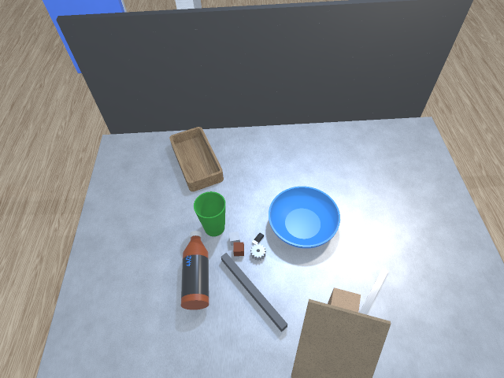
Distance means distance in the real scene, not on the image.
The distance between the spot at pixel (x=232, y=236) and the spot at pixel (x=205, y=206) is 10.7 cm.
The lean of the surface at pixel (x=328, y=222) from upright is 57 deg.
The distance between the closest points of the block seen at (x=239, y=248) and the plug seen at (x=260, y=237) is 2.3 cm.
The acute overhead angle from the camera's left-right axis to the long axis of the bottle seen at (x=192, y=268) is 85 deg.
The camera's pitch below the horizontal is 54 deg.
